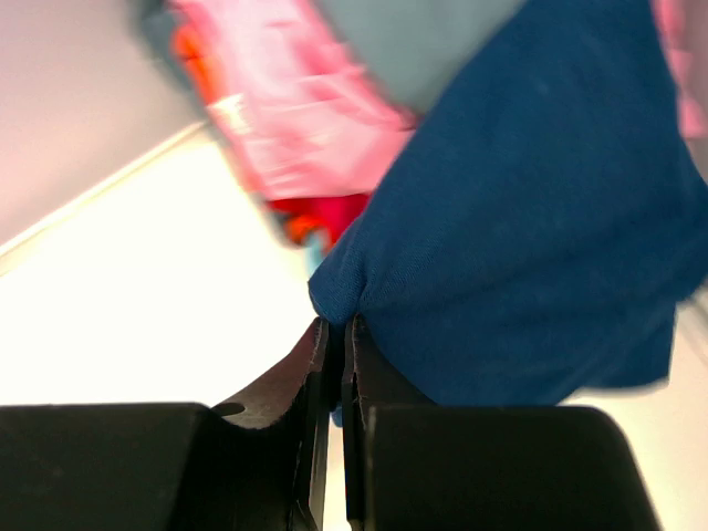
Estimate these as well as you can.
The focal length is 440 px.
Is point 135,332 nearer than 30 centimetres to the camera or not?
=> no
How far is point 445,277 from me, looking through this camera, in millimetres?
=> 154 millimetres
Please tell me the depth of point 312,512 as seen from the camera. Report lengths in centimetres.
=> 9.7 centimetres
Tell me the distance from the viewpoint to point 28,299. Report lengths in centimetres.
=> 48.3 centimetres
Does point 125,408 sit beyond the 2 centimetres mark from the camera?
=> yes
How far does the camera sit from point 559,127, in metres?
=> 0.187 metres
